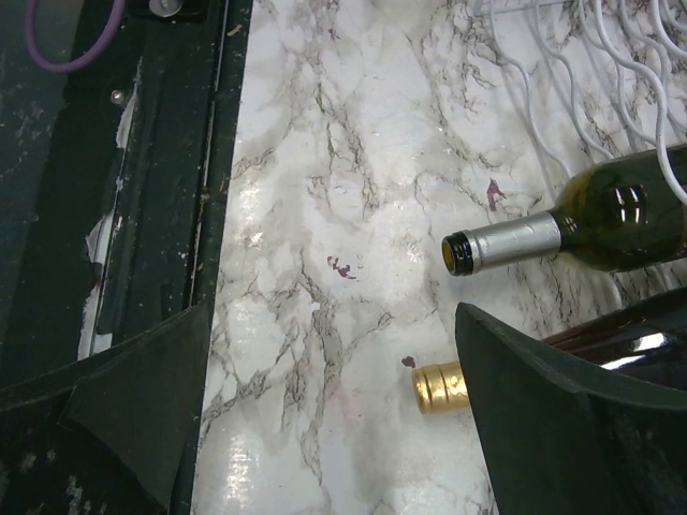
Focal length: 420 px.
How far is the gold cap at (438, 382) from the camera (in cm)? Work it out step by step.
Real size ≈ 2.8 cm
Endpoints: (435, 365), (445, 412)
Apparent size = √((445 - 435)² + (412 - 365)²) = 48 px
Distance from the camera = focal length · real size / apparent size = 420 · 2.8 / 48 = 24.5 cm
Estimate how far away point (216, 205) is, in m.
0.329
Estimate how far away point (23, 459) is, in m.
0.065
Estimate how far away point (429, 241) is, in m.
0.318
